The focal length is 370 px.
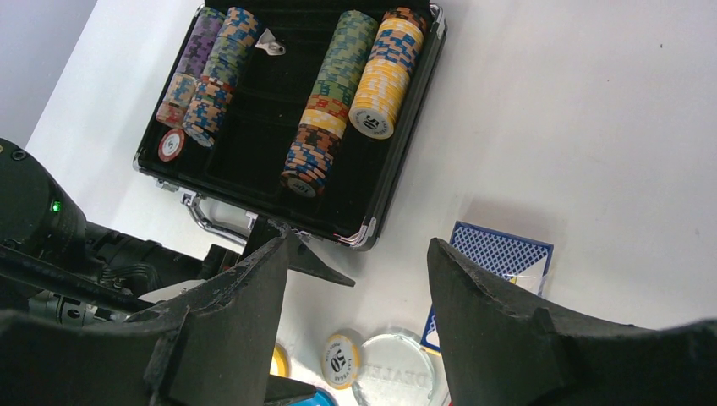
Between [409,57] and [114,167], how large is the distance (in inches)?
16.25

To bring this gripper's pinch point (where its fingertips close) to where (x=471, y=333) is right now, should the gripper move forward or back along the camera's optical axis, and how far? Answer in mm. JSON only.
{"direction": "back", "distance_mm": 56}

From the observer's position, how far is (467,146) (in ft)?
0.953

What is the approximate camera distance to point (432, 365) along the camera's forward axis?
25.9cm

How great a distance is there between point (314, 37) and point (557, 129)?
9.51 inches

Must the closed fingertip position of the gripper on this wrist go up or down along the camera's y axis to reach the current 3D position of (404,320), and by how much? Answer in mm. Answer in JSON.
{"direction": "down", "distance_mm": 72}

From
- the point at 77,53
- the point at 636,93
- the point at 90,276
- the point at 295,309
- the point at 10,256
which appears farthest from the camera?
the point at 77,53

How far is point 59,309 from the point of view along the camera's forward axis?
17.9 centimetres

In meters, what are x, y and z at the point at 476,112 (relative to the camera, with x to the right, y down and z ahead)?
(0.093, -0.074, 0.295)

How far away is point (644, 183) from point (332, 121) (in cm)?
22.5

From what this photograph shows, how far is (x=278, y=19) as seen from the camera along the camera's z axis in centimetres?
36.8

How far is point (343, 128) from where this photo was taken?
309 millimetres

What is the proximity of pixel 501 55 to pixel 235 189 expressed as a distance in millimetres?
262

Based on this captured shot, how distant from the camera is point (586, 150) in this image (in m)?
0.255

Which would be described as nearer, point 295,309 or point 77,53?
point 295,309

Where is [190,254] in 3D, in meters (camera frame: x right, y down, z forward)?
(-0.180, 0.054, 0.383)

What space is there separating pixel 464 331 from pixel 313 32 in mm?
338

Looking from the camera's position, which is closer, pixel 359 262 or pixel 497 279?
pixel 497 279

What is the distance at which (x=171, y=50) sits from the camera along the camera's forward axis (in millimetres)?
484

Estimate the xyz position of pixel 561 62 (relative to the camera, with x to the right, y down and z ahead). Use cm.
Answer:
(15.3, -10.8, 27.7)

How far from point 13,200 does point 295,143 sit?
7.49 inches

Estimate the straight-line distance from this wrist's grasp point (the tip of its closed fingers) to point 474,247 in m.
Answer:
0.130

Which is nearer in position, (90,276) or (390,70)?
(90,276)

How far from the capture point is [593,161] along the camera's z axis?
0.826 ft

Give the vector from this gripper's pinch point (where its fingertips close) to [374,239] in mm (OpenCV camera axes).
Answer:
(11, 11, 132)

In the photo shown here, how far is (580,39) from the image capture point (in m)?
0.275

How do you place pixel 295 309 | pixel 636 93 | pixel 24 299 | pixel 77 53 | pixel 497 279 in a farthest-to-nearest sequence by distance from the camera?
pixel 77 53
pixel 295 309
pixel 636 93
pixel 24 299
pixel 497 279
